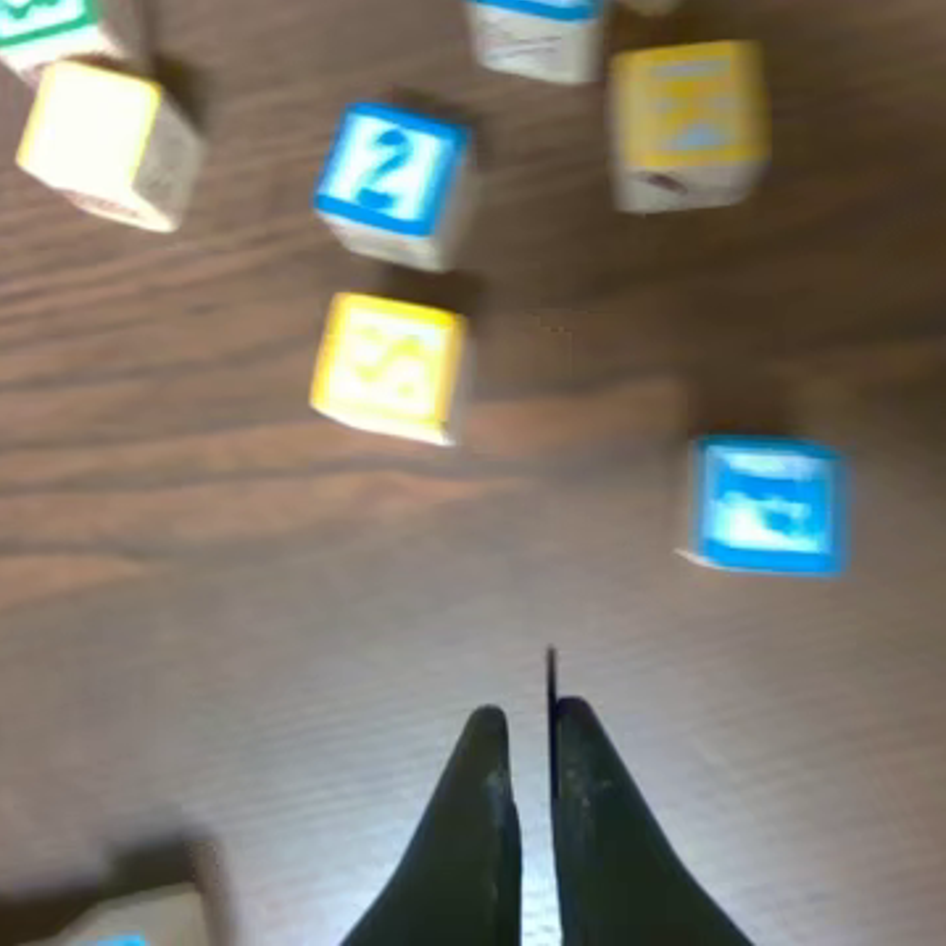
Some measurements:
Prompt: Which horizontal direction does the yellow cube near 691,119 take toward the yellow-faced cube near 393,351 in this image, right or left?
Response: left

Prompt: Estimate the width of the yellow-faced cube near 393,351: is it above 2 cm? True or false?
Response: True

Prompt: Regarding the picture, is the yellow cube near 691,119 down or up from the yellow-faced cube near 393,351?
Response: up

